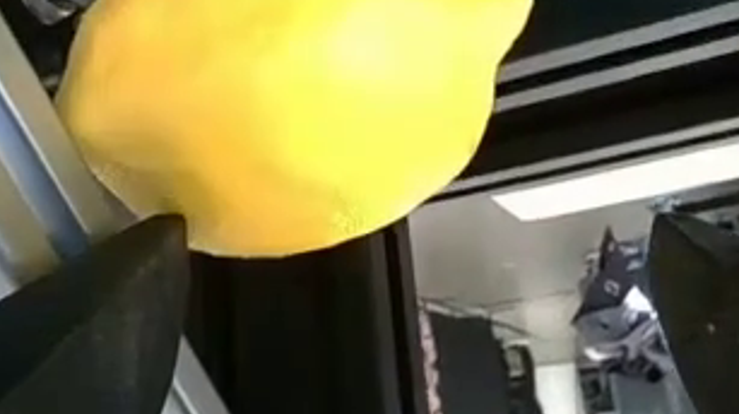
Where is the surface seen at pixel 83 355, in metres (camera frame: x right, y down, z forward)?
(-0.027, 0.014, 0.076)

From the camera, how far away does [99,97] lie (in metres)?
0.104

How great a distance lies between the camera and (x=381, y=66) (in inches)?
3.90

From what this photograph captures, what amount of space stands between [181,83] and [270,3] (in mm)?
15

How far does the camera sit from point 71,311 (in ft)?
0.251

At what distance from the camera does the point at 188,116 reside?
3.95 inches

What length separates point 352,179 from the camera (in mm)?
106

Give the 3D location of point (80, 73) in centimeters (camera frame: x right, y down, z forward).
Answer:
(-4.0, -1.8, 10.6)

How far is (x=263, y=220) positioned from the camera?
10.9 centimetres

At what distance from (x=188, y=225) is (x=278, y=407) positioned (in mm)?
40

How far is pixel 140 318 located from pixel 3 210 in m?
0.021

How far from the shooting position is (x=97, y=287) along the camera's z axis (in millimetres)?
82

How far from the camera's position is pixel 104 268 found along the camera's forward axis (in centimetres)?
8.7

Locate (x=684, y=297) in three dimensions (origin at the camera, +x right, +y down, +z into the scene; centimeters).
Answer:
(3.9, 1.1, 9.9)

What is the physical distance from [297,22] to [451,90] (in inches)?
0.93

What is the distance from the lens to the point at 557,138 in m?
0.179

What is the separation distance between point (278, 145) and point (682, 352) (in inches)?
2.24

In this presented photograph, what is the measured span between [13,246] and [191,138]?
0.081 ft
